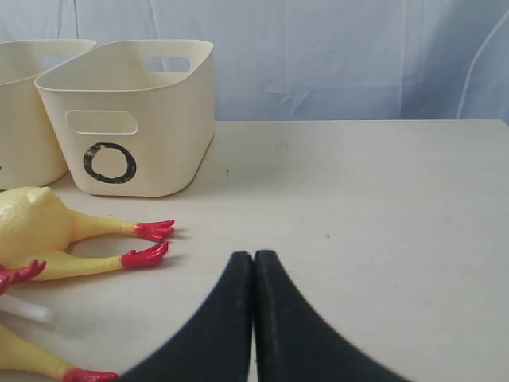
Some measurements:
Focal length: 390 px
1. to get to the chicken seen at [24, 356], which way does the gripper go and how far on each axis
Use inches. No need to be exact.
left: 6 / down: 6 / forward: 5
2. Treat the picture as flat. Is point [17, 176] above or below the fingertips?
above
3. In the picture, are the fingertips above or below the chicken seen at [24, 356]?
above
